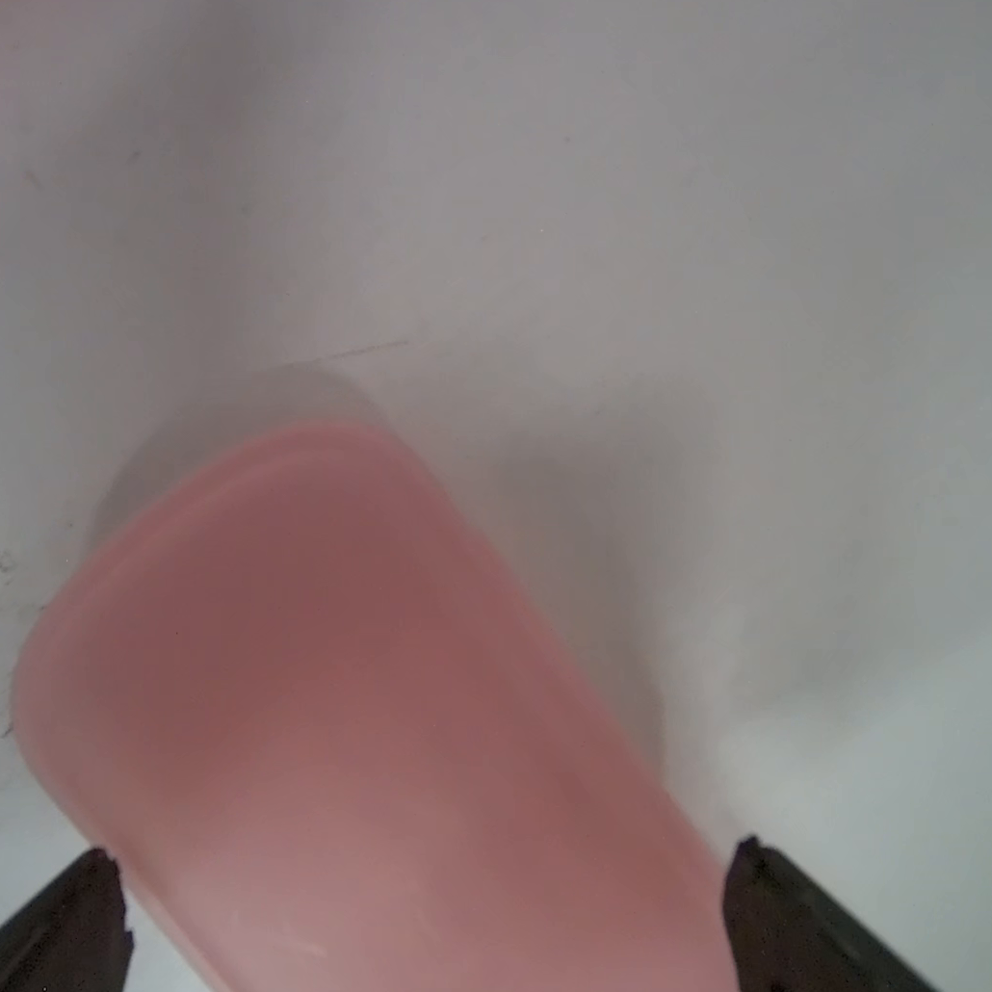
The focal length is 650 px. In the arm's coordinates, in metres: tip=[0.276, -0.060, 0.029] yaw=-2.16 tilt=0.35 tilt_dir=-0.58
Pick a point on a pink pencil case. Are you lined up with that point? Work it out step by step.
Pink pencil case: at (308, 713)
Going straight down, the gripper lands at: (426, 813)
Offset right in the picture ~ -0.021 m
Offset up in the picture ~ 0.016 m
Picture right, in the arm's axes = (cos(yaw), sin(yaw)) = (cos(-2.16), sin(-2.16)) = (-0.556, -0.831)
Picture up, in the arm's axes = (-sin(yaw), cos(yaw)) = (0.831, -0.556)
Move = offset right * picture right + offset up * picture up = -0.021 * (-0.556, -0.831) + 0.016 * (0.831, -0.556) = (0.025, 0.009) m
New position = tip + move = (0.276, -0.060) + (0.025, 0.009) = (0.301, -0.051) m
Distance to move = sqrt(0.025**2 + 0.009**2) = 0.027 m
Lined up (within 0.02 m)? 0.027 >= 0.02, so no
